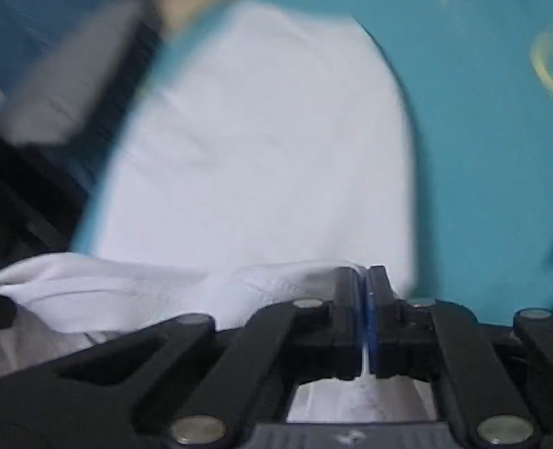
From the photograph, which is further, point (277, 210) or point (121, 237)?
point (121, 237)

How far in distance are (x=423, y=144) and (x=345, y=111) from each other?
0.214 ft

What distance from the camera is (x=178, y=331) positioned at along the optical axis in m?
0.090

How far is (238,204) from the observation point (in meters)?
0.353

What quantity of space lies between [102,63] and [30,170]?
0.247 metres

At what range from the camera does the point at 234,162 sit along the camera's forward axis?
1.286 feet

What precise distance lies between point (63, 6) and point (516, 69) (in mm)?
1094

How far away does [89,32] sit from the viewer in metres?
1.022

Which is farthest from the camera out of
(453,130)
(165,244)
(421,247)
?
(165,244)

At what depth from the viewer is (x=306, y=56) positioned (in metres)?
0.429

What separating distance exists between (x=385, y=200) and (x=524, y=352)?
209 millimetres

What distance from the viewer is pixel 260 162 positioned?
0.370 m

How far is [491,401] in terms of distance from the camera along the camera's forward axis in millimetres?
63

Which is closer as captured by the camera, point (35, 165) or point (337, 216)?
point (337, 216)

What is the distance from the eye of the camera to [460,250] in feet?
0.820

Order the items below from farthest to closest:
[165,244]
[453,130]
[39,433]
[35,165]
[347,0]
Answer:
[35,165] > [347,0] > [165,244] > [453,130] > [39,433]

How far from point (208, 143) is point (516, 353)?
0.380 metres

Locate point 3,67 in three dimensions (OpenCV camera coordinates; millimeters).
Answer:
(-852, -443, 1409)

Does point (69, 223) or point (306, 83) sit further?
point (69, 223)

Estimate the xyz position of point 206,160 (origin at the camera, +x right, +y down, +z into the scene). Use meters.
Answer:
(-0.057, -0.050, 0.419)

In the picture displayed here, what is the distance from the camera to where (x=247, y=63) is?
0.495m

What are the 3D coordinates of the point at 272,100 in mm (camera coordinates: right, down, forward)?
(-4, -101, 420)

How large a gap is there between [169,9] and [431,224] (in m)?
0.603
